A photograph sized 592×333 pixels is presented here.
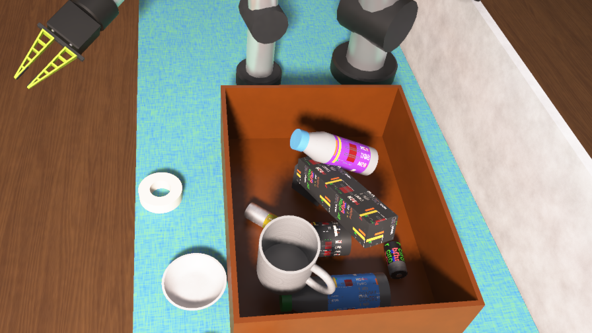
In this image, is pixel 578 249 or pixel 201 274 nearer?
pixel 201 274

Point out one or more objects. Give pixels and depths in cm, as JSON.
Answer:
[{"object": "bottle", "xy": [335, 150], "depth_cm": 76.1}, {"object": "battery", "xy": [258, 215], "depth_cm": 80.4}, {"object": "mug", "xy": [291, 254], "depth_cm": 72.2}]

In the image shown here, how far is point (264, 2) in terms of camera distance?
878 millimetres

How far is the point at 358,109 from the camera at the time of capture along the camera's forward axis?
918mm

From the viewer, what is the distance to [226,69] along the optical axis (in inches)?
41.69

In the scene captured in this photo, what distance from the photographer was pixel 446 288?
2.394 feet

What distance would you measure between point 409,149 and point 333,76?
0.292m

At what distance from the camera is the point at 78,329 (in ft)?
5.319

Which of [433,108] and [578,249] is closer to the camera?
[578,249]

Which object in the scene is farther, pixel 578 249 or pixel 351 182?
pixel 578 249

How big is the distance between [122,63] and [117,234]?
937 mm

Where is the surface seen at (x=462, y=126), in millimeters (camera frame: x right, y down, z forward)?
(373, -89, 1194)

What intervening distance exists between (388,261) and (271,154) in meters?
0.275

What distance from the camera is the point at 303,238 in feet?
2.270

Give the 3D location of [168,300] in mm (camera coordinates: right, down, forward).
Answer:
(-168, 177, 706)

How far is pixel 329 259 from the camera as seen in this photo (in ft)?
2.608

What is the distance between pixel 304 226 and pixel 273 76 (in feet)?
1.397

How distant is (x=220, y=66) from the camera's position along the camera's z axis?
1.064m
